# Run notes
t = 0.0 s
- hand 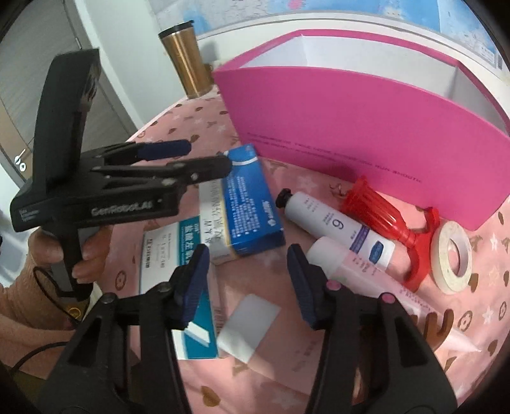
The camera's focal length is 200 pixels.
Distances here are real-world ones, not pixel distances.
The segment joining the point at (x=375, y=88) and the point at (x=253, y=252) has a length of 5.3 inches.
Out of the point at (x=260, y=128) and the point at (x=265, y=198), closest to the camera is the point at (x=265, y=198).
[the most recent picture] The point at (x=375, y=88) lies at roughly 3.2 inches from the camera.
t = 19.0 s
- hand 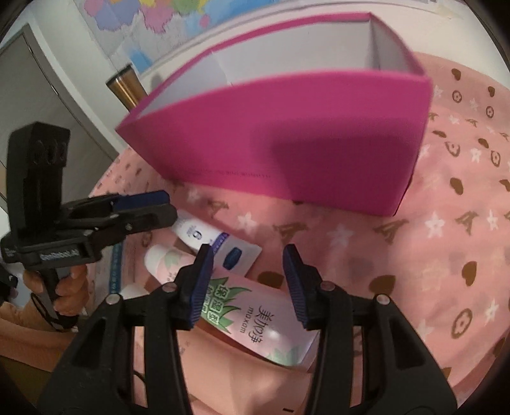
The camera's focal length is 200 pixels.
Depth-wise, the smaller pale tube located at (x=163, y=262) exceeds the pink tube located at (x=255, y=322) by 1.5 inches.
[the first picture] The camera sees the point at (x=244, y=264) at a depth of 5.6 inches.
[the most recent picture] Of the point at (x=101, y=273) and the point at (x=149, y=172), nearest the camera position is the point at (x=101, y=273).
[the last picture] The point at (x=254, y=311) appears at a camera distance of 4.0 inches.
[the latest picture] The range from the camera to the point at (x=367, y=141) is 3.1 inches.
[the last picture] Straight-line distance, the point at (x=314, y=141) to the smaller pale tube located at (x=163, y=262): 5.2 inches.
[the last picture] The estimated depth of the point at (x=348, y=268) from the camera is 4.4 inches.
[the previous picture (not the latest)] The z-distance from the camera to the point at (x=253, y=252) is 5.5 inches.
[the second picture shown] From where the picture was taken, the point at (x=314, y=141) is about 3.7 inches away.
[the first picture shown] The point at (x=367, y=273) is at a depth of 3.6 inches.
